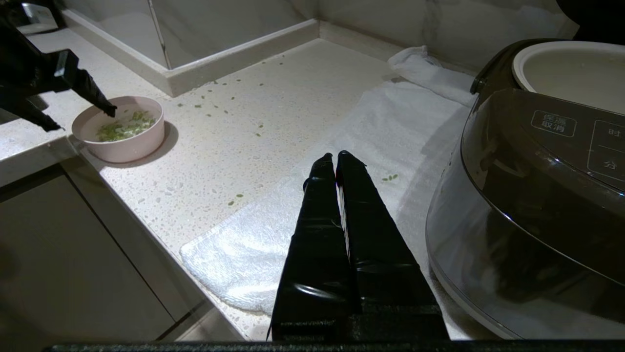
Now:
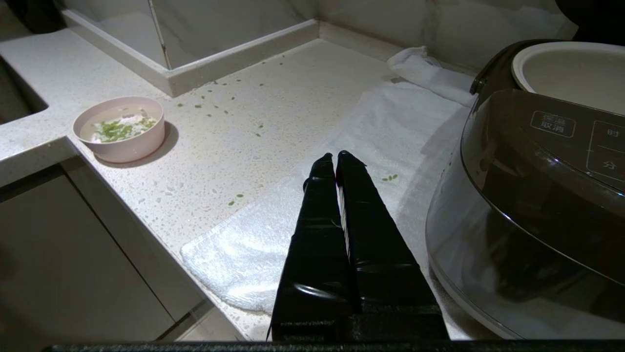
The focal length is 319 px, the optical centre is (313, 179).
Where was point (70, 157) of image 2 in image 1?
[70, 157]
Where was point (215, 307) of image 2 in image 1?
[215, 308]
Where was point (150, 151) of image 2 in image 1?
[149, 151]
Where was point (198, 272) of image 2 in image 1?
[198, 272]
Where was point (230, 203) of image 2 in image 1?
[230, 203]
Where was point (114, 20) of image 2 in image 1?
[114, 20]
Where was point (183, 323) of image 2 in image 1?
[183, 323]
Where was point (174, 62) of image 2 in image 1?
[174, 62]
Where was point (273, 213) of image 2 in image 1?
[272, 213]
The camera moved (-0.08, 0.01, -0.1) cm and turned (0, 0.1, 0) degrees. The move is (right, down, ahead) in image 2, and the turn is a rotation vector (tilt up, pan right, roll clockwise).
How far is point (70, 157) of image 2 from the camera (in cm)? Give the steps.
Match in image 1: (70, 157)
Lens distortion: small
With the camera's turn undone = (70, 157) rotated by (0, -0.1, 0) degrees = (69, 157)
Disparity in x = 69 − 70 = -1 px, too small to triangulate
Estimated depth ≈ 51.7 cm
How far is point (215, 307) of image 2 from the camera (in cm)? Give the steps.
Match in image 1: (215, 308)
Lens distortion: small
With the camera's turn undone = (215, 308) rotated by (0, -0.1, 0) degrees = (214, 308)
Disparity in x = 214 − 215 = -1 px, too small to triangulate
Estimated depth ≈ 31.8 cm
